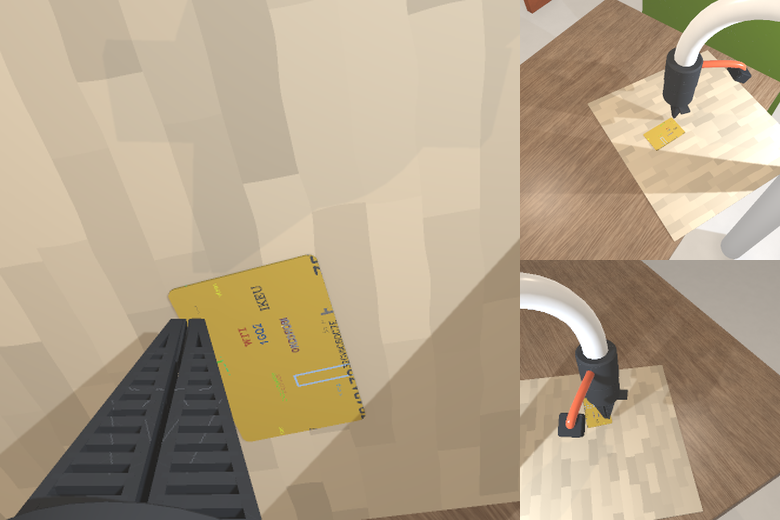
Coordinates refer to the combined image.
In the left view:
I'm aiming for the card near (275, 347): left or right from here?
right
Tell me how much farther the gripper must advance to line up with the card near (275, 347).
about 1.7 cm
